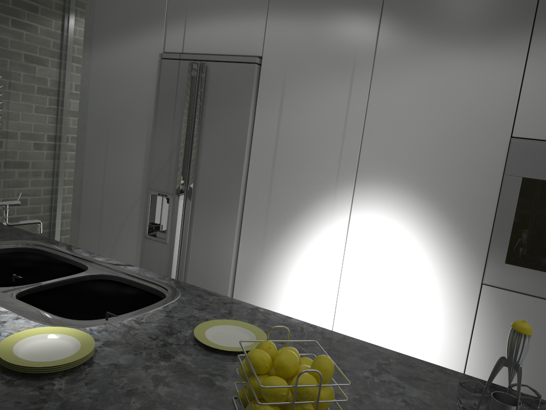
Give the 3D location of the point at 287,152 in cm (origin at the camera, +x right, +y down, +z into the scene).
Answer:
(9, -30, 271)

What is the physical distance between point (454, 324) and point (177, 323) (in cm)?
149

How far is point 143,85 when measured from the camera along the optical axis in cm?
320

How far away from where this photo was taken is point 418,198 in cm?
238

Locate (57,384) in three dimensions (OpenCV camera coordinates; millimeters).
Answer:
(-478, 397, 1049)

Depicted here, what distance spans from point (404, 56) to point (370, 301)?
1.27 metres

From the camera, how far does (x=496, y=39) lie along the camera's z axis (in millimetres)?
2167

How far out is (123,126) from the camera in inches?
130

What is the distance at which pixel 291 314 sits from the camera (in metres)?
2.76

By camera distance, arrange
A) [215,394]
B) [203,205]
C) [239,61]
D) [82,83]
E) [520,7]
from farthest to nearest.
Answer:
[82,83] → [203,205] → [239,61] → [520,7] → [215,394]

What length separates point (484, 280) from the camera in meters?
2.25

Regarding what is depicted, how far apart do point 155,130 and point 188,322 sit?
1932 millimetres

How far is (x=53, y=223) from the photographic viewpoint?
4732 millimetres

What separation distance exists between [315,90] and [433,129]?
0.68m

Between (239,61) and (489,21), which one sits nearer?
(489,21)

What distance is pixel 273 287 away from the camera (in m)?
2.81

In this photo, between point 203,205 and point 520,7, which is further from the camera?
point 203,205

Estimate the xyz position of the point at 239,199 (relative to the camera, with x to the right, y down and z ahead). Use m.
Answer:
(-0.20, -0.04, 2.84)

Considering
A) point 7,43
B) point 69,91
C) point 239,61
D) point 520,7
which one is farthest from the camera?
point 69,91

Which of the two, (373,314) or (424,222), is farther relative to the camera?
(373,314)

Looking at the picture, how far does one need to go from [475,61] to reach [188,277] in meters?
2.07

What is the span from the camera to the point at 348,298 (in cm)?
259

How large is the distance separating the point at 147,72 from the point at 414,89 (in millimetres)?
1782
